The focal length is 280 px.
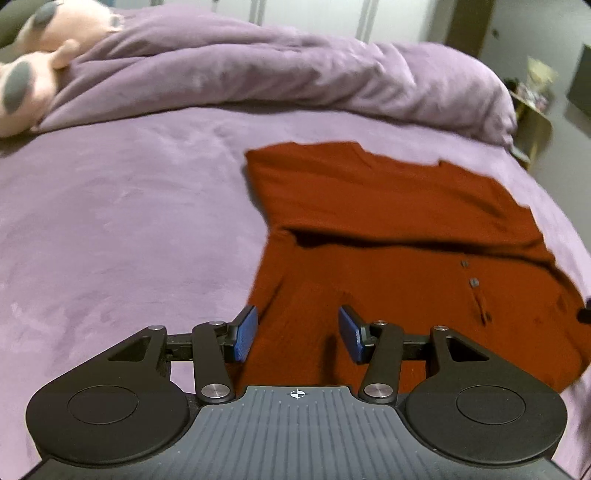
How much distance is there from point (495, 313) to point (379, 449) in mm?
267

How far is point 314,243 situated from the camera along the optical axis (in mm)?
256

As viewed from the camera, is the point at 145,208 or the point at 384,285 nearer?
the point at 384,285

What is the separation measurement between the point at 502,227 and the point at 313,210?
0.306 m

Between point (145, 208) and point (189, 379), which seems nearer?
point (189, 379)

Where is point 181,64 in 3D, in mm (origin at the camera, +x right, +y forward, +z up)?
(-228, 432, 358)

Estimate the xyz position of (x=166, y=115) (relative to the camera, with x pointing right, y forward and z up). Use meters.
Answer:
(-0.256, 0.459, 0.253)

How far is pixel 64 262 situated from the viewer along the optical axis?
7.96 inches

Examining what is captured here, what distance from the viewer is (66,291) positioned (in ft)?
0.601

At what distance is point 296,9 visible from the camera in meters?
1.447

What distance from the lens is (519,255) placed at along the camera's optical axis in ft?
0.969

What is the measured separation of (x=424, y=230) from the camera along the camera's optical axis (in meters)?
0.288

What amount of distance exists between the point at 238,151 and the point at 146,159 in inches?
5.44

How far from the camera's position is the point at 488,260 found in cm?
28.4

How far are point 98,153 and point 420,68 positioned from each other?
0.739 m

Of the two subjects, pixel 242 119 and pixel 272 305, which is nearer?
pixel 272 305

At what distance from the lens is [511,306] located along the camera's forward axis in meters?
0.234

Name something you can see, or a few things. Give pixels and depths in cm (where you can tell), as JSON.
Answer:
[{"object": "plush toy", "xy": [33, 63]}, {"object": "purple bed", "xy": [111, 229], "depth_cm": 24.4}, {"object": "heaped duvet", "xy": [259, 67], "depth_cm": 45.9}]
